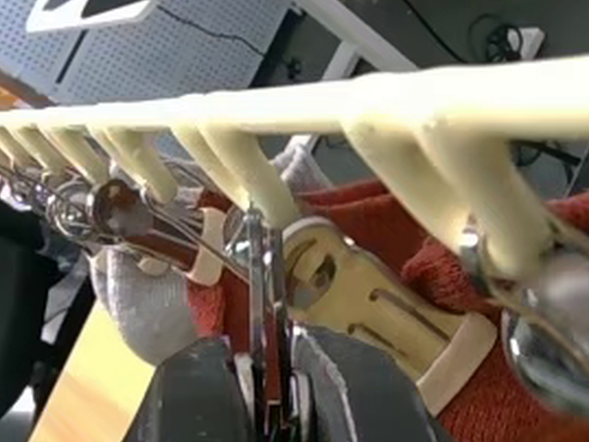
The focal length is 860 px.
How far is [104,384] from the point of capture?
0.693 meters

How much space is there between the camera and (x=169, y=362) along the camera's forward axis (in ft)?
0.286

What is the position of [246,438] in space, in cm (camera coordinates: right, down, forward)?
(-0.4, 1.9, 7.5)

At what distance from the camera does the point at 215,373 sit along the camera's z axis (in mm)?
84

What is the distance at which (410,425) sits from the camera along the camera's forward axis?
7.6 centimetres

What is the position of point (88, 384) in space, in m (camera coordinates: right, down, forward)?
(-0.175, 0.140, 0.713)

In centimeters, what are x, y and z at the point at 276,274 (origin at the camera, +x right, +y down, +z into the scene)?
(-0.2, 0.6, 10.1)

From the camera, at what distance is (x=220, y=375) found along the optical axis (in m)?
0.084

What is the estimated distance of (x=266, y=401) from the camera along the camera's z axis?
0.095m

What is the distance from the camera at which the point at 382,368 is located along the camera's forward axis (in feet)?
0.278

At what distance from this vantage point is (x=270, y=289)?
10.0cm

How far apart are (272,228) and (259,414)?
0.082 ft

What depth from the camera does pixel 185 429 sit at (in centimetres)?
7.4
